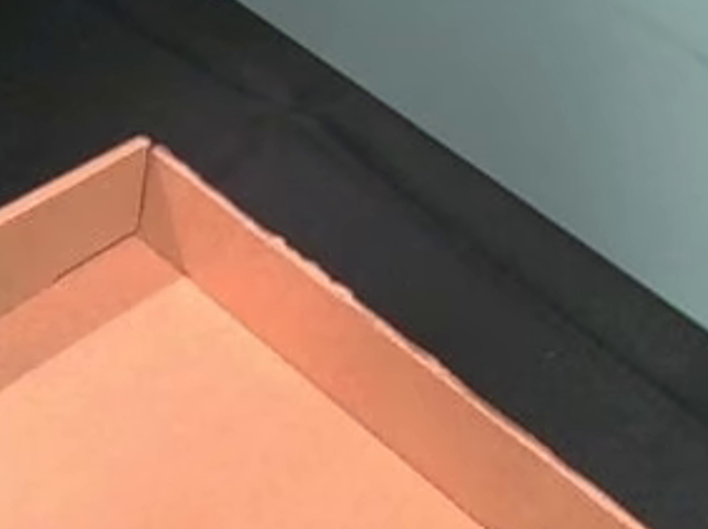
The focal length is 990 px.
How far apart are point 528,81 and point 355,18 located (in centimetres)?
15.1

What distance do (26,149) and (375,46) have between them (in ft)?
1.518

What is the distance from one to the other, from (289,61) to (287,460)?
7.66 inches

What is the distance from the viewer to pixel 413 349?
0.920 ft

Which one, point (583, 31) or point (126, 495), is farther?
point (583, 31)

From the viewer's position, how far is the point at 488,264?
1.215 ft

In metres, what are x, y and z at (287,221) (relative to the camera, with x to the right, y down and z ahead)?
(-0.024, -0.015, 0.357)

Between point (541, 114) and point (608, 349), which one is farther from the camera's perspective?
point (541, 114)

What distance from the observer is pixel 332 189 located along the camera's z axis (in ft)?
1.228

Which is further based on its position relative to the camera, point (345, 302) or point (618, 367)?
point (618, 367)

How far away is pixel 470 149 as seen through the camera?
760mm

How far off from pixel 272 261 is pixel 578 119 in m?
0.443

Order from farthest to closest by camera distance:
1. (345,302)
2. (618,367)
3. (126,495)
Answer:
(618,367) → (345,302) → (126,495)

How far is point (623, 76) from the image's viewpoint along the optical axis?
0.655m

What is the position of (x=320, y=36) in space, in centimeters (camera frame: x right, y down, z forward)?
(-2.8, -18.4, 79.9)

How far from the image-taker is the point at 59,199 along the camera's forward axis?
28.2 centimetres

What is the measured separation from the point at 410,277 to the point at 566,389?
64 millimetres

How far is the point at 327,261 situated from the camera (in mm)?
350

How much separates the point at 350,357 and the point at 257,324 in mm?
35

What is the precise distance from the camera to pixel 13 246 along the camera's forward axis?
0.277 meters

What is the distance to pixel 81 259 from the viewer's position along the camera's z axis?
0.311 meters

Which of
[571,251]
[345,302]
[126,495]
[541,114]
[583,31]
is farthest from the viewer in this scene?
[541,114]

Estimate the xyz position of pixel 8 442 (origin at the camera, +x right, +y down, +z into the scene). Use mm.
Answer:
(-95, 49, 264)
